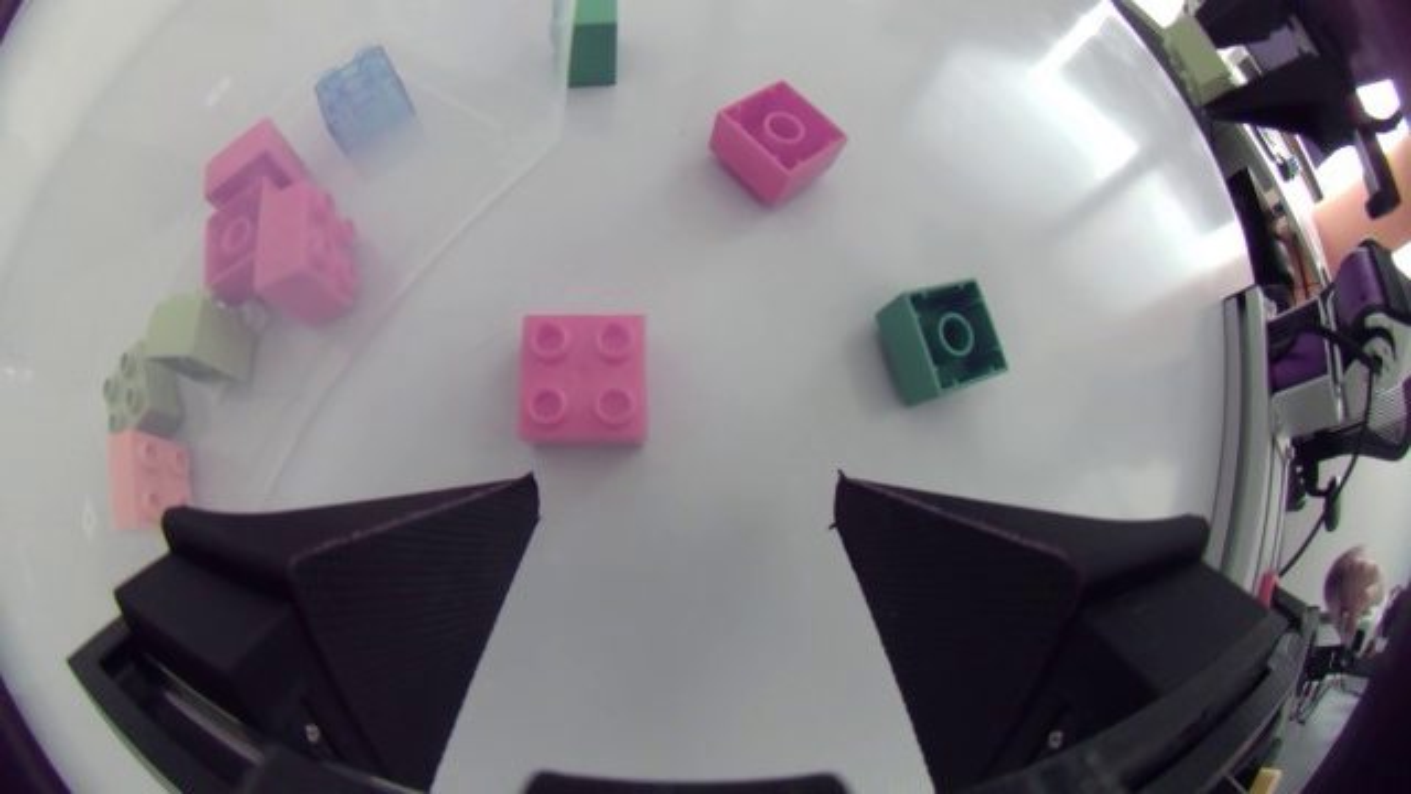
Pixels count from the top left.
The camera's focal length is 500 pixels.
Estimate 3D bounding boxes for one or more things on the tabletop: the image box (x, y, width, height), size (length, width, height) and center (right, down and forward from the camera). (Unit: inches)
- dark green toy brick: [875, 280, 133, 126]; [1.5, 1.2, 0.9]; [2.8, -0.6, 5.6] in

